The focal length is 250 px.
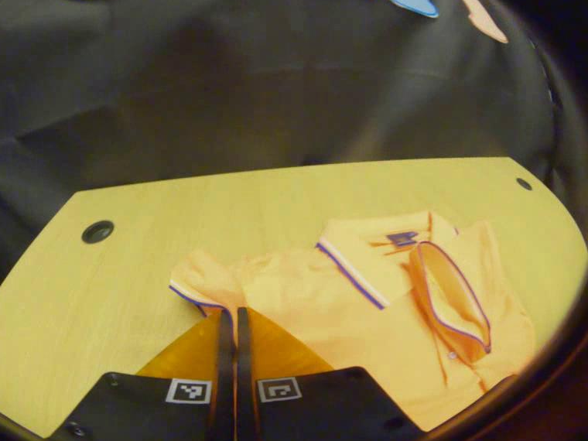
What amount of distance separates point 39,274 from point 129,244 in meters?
0.14

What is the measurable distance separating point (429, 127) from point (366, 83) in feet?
0.56

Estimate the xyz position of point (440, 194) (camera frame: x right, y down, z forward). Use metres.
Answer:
(0.245, -0.040, 0.353)

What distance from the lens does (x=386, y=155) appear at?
17.11 inches

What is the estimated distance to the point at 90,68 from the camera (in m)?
0.21

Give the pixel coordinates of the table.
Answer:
[105, 290]

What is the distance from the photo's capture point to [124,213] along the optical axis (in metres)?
0.29

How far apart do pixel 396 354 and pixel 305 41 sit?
0.43m

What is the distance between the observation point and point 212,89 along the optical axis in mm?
296

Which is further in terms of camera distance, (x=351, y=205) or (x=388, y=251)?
(x=351, y=205)

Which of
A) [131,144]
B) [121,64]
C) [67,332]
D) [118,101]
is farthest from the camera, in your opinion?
[131,144]

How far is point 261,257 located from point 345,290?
0.09 meters

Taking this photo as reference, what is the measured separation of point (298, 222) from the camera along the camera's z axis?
0.29 m

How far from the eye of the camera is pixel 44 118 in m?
0.23

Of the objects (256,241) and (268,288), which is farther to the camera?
(256,241)

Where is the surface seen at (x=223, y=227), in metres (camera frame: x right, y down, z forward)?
(-0.082, 0.009, 0.280)

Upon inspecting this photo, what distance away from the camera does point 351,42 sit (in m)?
0.28

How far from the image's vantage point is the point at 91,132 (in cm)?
28.8

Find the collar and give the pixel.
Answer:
[449,290]
